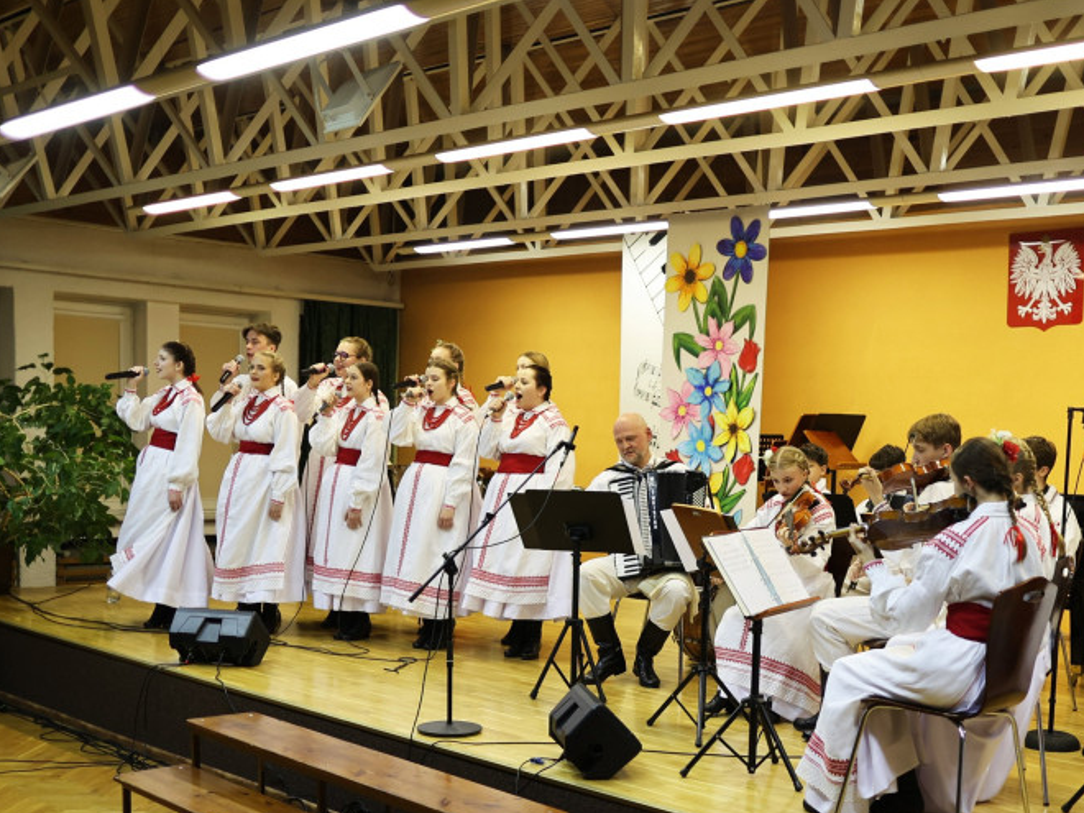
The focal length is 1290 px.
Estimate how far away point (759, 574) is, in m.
4.29
